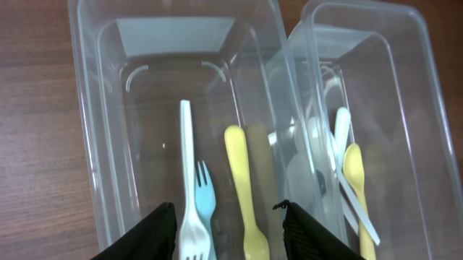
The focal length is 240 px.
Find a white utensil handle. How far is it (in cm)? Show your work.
Position in the image: (185, 108)
Opposite edges: (185, 100), (190, 209)
Span in the image = √((190 - 185)² + (209 - 100)²) = 109 px
True span ≈ 10.4 cm
Depth = focal length × true span / span in the image = 240 × 10.4 / 109 = 22.9 cm
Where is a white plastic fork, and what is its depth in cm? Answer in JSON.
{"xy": [195, 239], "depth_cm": 21.2}
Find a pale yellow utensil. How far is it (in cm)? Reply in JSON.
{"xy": [256, 244], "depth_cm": 23.1}
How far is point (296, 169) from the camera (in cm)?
26.0
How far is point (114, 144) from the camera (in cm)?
21.3
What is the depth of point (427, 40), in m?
0.213
